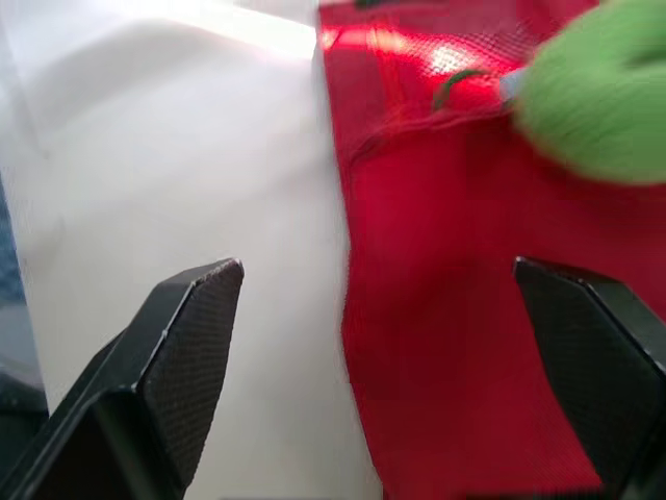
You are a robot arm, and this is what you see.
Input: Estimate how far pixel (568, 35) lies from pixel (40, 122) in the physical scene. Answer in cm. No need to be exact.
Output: 34 cm
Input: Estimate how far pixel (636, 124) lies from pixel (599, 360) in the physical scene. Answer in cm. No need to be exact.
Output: 6 cm
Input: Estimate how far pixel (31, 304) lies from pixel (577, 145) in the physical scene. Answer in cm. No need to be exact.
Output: 26 cm
